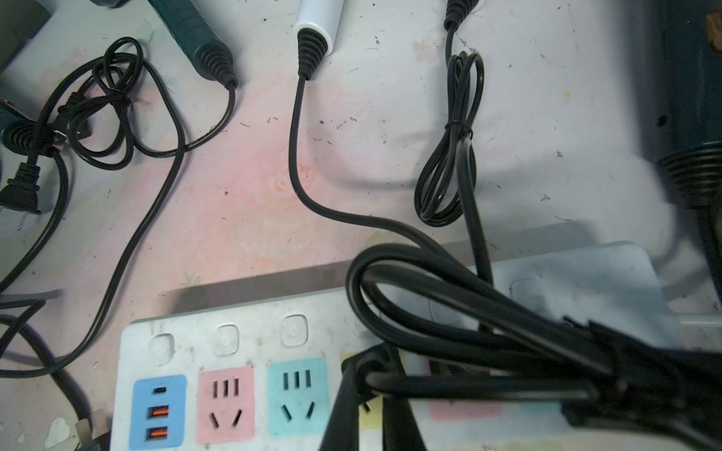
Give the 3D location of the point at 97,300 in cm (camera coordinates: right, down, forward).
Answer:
(-21.3, 5.0, 20.2)

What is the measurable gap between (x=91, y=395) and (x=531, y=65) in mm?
396

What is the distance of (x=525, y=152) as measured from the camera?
0.175 m

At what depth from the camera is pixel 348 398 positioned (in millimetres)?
76

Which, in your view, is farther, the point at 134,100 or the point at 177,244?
the point at 134,100

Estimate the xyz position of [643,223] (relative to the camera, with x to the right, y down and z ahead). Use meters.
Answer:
(0.171, -0.006, 0.155)

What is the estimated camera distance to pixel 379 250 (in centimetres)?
8.4

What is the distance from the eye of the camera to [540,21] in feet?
0.643

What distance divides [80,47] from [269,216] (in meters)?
0.314

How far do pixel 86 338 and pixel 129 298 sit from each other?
0.036m

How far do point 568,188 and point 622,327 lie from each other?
8.3cm

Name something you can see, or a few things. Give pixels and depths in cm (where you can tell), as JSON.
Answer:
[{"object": "bundled cord", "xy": [449, 289]}, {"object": "plug", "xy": [365, 359], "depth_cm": 9.2}]

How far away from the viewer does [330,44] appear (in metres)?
0.206

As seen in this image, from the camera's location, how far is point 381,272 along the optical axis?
3.24 inches

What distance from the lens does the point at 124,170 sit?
0.754ft

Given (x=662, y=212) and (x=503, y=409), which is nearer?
(x=503, y=409)

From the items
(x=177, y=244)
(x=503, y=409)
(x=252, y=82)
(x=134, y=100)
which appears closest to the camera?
(x=503, y=409)

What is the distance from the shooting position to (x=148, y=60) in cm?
25.8
